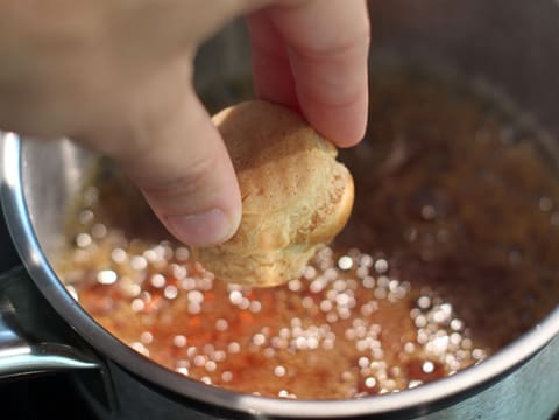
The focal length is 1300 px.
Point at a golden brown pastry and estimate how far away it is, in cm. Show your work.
Position in the image: (277, 196)
Edge pixels: (270, 285), (284, 107)
Size in pixels = √((284 - 270)² + (285 - 107)²) = 179 px
True size ≈ 4.4 cm
Depth = focal length · true size / size in pixels = 1300 · 4.4 / 179 = 32.0 cm
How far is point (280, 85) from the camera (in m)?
0.343
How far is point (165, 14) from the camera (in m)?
0.227
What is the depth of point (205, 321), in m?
0.410
